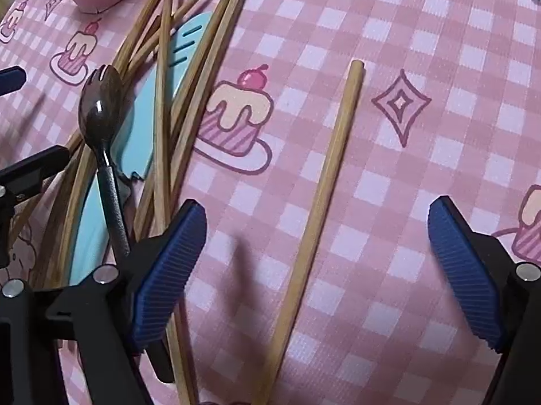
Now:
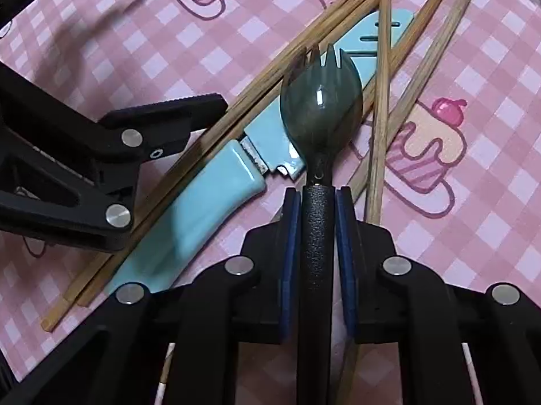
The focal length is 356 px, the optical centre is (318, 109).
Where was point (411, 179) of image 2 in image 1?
[231, 147]
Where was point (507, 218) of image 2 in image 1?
[329, 152]
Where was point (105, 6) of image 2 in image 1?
[17, 103]
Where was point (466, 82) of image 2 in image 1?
[265, 48]
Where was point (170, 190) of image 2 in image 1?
[77, 218]
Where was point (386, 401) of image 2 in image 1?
[274, 352]
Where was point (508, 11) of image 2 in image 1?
out of view
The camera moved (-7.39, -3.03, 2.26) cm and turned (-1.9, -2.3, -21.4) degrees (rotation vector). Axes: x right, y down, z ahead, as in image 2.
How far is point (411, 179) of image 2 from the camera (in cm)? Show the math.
In image 1: (231, 147)
Lens distortion: small
Without the rotation = (231, 147) rotated by (1.9, 2.3, 21.4) degrees = (240, 104)
Parallax in x = 240 - 411 = -171 px
Pixels from centre = 240 - 318 = -78 px
Depth = (focal length * move right - pixels from centre * move ahead) / parallax = (356 * (-7.39) - (-78) * 2.26) / (-171) = (-2630.84 - (-176.28)) / (-171) = -2454.56 / (-171) = 14.4 cm
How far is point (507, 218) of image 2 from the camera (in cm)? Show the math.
In image 1: (329, 152)
Lens distortion: too large to triangulate
Depth by eye: about 12.7 cm
